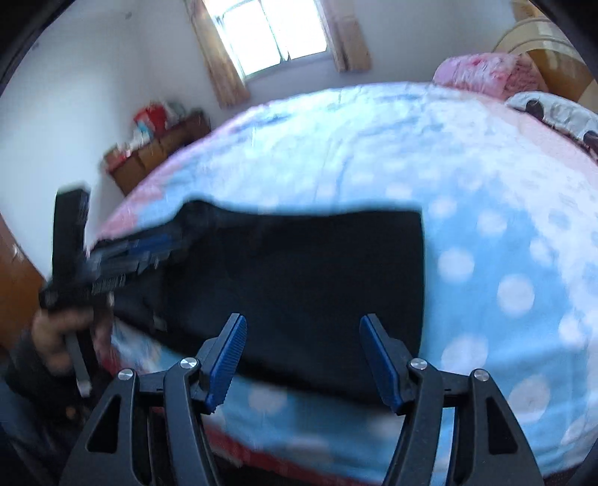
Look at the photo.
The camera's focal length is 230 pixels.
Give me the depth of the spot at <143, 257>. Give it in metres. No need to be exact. 0.18 m
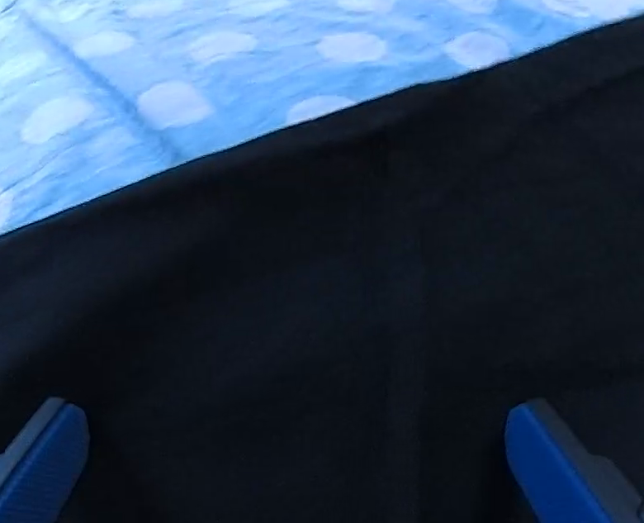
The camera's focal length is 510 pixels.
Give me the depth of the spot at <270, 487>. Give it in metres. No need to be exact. 0.10 m
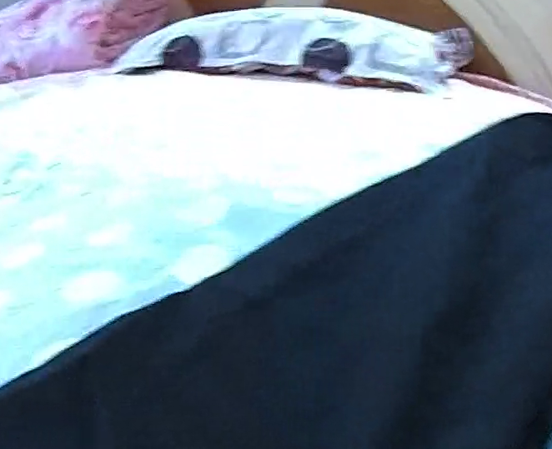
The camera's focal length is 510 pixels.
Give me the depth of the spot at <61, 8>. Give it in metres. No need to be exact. 1.10 m
